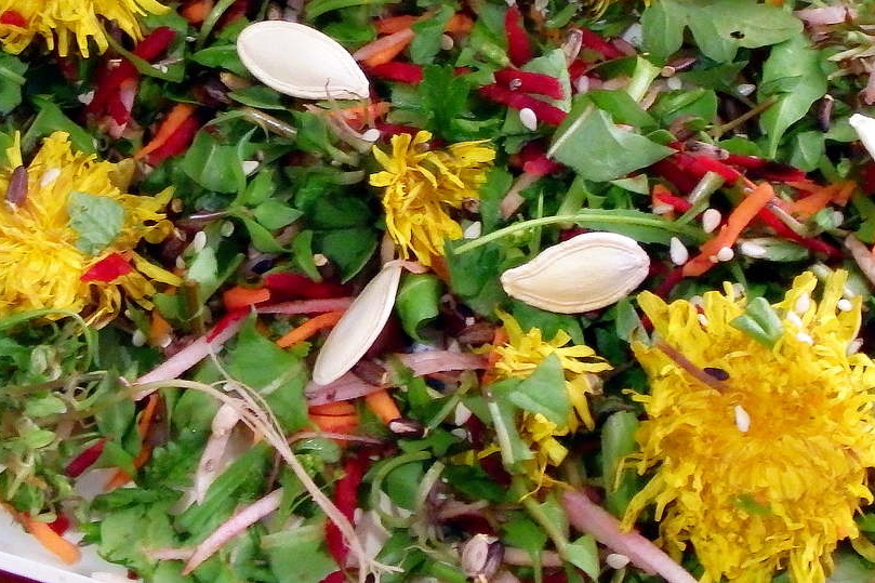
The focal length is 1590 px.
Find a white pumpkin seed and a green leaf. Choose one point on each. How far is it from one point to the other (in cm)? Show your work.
White pumpkin seed: pixel (580, 274), depth: about 19.8 cm
Green leaf: pixel (715, 22), depth: about 20.6 cm
Offset in the image plane: about 3.7 cm
Depth offset = 20.6 - 19.8 = 0.8 cm
Straight-line distance = sqrt(offset in the image plane^2 + depth offset^2) = sqrt(3.7^2 + 0.8^2) = 3.8 cm
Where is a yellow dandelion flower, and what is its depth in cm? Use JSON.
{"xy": [47, 239], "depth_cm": 20.0}
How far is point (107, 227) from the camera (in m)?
0.200
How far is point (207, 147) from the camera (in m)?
0.211
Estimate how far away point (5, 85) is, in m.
0.216
